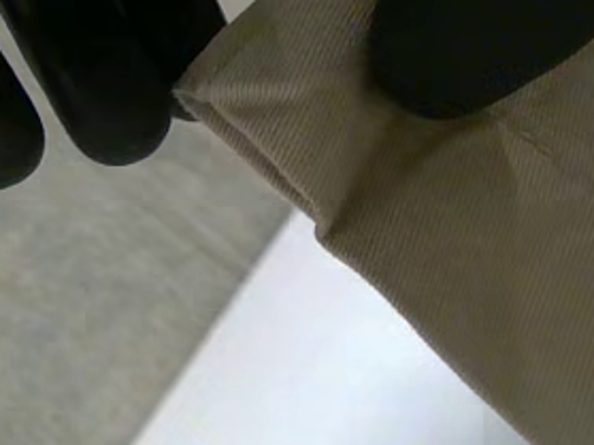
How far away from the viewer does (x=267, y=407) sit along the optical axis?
0.410 metres

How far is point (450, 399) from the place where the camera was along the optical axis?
11.75 inches

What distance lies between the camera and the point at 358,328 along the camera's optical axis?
0.386 meters

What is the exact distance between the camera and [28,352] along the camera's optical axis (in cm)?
52.5

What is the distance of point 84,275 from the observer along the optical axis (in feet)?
1.775

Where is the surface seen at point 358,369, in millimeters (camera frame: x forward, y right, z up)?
(362, 25, -62)

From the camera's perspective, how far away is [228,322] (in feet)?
1.811

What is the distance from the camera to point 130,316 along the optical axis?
55.2 cm

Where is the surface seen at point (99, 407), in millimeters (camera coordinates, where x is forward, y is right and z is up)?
(542, -129, -120)

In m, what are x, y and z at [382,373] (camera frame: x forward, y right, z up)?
(0.345, 0.033, -0.060)

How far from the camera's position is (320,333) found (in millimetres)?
417

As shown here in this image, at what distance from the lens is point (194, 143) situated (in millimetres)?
575
